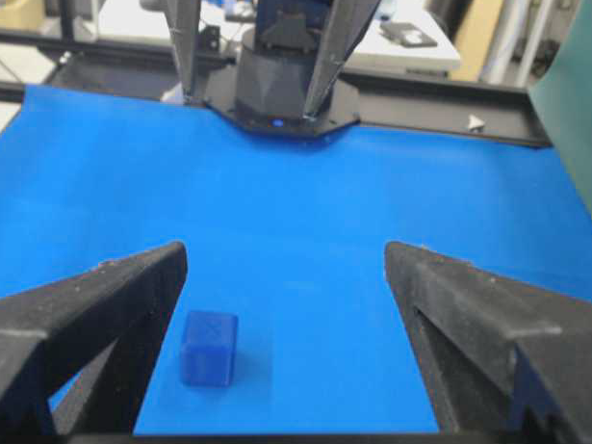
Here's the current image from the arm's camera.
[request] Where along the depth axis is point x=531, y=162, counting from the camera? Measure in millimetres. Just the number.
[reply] 768
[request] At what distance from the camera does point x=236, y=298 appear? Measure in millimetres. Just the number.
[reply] 534
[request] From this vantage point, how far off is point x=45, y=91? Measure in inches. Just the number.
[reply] 29.1
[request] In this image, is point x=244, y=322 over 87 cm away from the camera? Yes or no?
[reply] no
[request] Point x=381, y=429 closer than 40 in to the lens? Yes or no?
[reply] yes
